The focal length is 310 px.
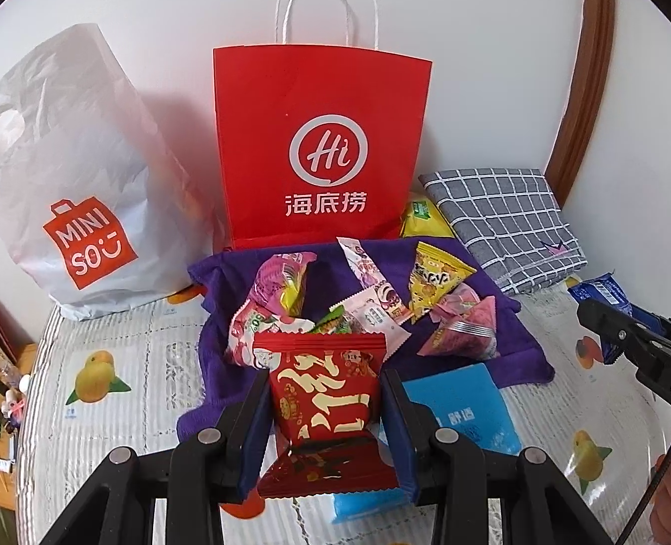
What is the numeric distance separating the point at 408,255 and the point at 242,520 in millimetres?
364

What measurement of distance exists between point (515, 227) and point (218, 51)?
501 mm

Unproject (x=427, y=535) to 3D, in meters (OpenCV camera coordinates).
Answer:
(0.076, 0.205, 0.168)

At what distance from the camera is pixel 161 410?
229mm

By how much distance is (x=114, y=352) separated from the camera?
0.27m

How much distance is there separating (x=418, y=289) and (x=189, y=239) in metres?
0.26

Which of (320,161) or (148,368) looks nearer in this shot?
(148,368)

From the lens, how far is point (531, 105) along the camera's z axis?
0.45m

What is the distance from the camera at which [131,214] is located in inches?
9.63

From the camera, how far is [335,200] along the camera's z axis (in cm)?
35.5

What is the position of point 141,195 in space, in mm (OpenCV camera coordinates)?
(-178, -76, 239)

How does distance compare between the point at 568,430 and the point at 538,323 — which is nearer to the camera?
the point at 568,430

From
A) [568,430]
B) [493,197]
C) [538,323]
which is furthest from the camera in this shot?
[493,197]

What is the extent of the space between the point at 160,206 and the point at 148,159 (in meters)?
0.05

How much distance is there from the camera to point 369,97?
0.28 meters

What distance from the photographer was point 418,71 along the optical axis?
0.901 feet

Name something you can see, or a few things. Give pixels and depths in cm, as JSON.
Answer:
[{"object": "red snack packet", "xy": [325, 395], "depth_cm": 9.9}, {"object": "red paper bag", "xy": [322, 148], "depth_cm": 30.6}]

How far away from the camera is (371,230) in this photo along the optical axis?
39.7 centimetres
